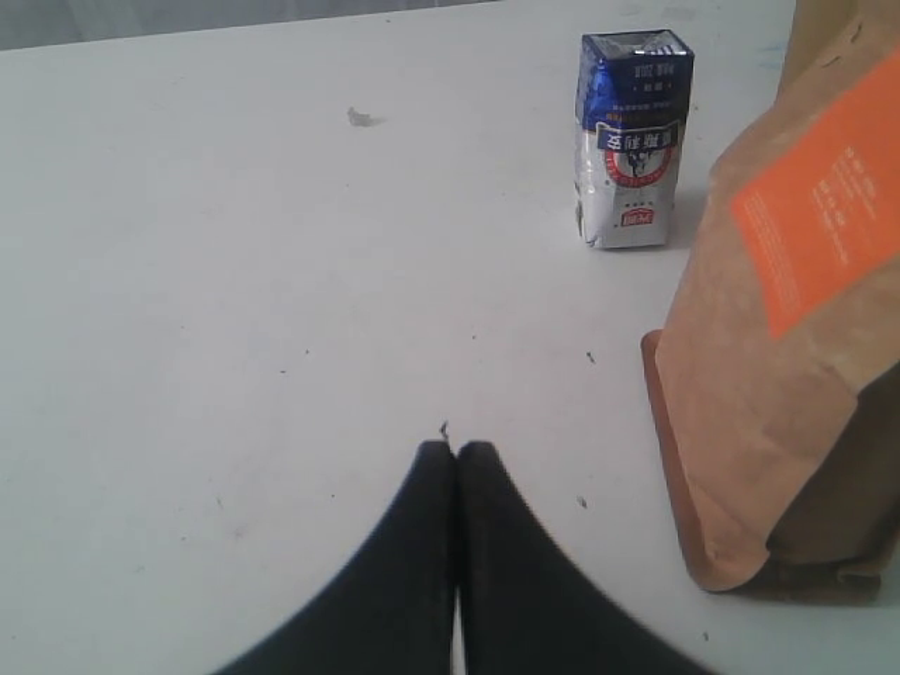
Question: how long is the blue-white carton seen at column 633, row 141
No need to be exact.
Answer: Probably 4 inches.

Question: need width of the blue-white carton seen at column 633, row 141
No need to be exact.
Answer: I'd estimate 2 inches.

Question: From where this photo was taken, how far away is the blue-white carton seen at column 633, row 141? No need to be exact.
Answer: 13 inches, roughly.

